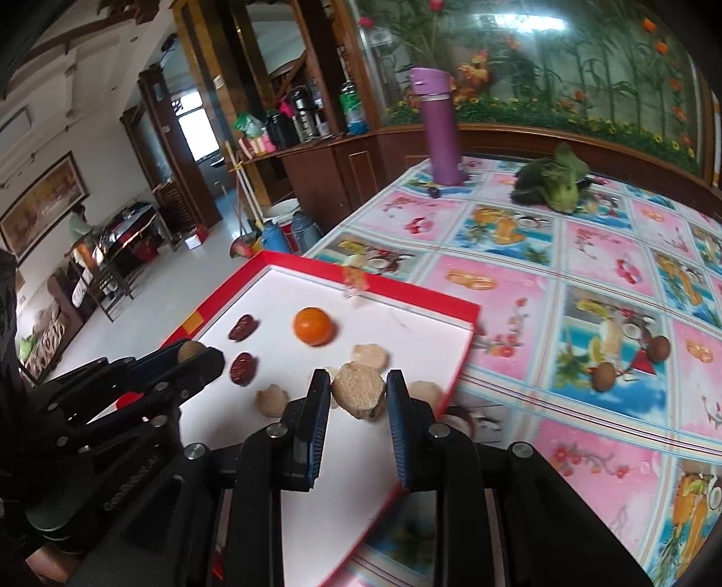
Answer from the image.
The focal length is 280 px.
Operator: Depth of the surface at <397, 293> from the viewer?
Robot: ~24.6 centimeters
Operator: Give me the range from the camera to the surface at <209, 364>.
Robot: ~13.8 centimeters
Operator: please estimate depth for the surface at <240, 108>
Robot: ~148.6 centimeters
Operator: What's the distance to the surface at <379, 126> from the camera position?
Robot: ~124.0 centimeters
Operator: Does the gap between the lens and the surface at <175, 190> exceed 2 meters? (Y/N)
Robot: Y
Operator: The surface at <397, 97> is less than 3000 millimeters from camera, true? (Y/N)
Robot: Y
